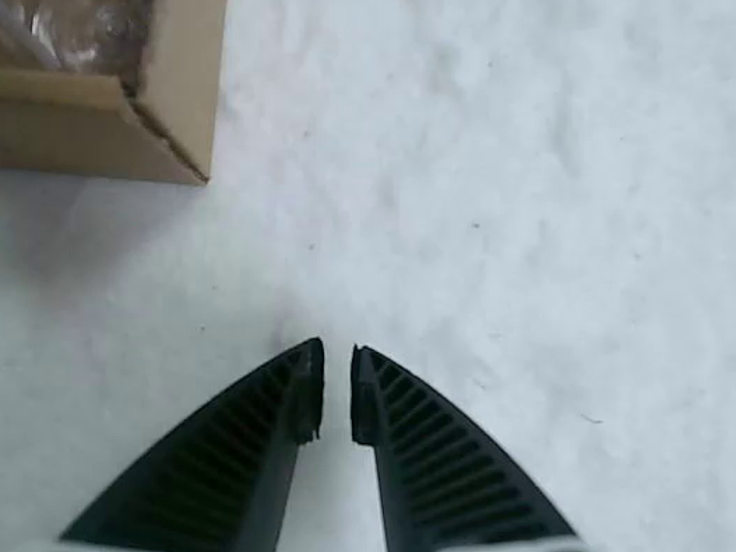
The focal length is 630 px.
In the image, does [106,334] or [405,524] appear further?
[106,334]

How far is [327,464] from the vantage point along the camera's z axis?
0.534 ft

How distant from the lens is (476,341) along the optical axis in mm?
173

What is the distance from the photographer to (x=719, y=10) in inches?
7.32

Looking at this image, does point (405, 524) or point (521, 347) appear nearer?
point (405, 524)

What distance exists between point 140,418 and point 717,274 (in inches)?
6.39

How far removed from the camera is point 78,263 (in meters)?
0.17

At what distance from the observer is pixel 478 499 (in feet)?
0.30

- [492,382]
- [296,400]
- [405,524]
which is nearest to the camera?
[405,524]

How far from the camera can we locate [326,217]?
6.81 inches

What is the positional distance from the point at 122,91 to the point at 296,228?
7.2 cm

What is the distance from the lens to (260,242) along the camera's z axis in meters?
0.17

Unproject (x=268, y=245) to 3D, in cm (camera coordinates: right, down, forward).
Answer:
(-2.7, -0.8, 17.0)

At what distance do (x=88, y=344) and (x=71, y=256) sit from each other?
24 mm

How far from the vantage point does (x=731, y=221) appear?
182 mm

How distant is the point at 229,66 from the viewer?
178mm

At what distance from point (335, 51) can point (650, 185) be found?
98 millimetres

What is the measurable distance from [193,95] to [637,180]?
0.12m

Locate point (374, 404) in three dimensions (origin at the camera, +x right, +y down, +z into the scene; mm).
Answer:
(1, 24, 118)

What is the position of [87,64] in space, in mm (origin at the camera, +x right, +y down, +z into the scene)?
(-70, -53, 160)

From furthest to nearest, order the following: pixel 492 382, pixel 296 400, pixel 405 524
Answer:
1. pixel 492 382
2. pixel 296 400
3. pixel 405 524

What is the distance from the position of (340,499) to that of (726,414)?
0.359ft

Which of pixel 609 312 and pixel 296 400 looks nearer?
pixel 296 400
